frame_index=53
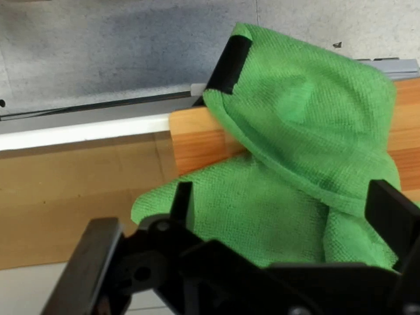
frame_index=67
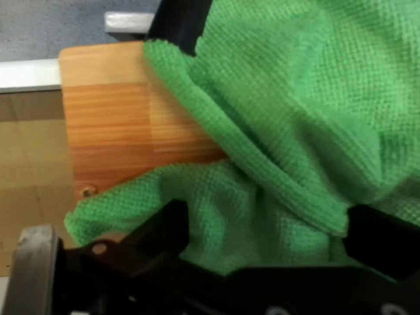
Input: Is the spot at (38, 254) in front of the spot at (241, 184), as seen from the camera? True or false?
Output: True.
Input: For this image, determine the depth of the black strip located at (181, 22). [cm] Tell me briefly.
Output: Somewhere near 12.8 cm.
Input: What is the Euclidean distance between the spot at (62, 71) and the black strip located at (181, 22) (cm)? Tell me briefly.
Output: Estimated: 5.9 cm.
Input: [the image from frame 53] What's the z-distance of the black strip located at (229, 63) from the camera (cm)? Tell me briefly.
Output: The camera is 23.0 cm from the black strip located at (229, 63).
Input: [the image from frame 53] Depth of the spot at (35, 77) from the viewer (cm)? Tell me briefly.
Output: Looks like 85.0 cm.
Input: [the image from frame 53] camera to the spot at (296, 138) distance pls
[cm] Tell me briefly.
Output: That's 21.0 cm.
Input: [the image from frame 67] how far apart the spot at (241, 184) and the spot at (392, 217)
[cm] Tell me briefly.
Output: roughly 5.7 cm
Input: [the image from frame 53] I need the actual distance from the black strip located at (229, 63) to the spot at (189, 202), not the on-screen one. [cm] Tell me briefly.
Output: Estimated: 13.2 cm.
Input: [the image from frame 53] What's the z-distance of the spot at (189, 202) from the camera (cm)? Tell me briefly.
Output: 13.4 cm from the camera.
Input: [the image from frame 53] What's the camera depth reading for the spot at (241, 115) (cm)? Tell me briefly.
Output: 22.3 cm, roughly.
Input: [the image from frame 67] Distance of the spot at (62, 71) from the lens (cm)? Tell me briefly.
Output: The camera is 14.4 cm from the spot at (62, 71).
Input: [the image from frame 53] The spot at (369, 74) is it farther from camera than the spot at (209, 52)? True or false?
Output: False.
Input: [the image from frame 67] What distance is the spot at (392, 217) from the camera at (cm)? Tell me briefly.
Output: 12.0 cm.
